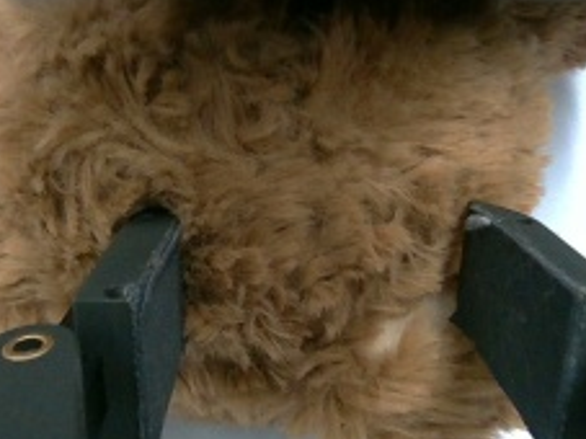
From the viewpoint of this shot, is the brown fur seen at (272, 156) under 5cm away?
No
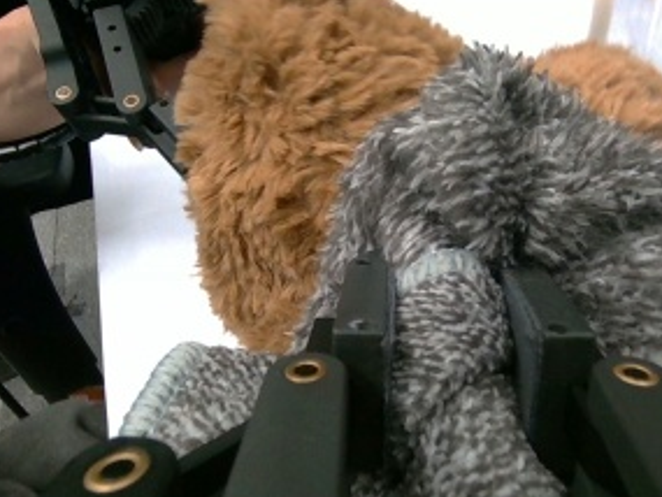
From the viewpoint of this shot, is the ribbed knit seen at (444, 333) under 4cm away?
No
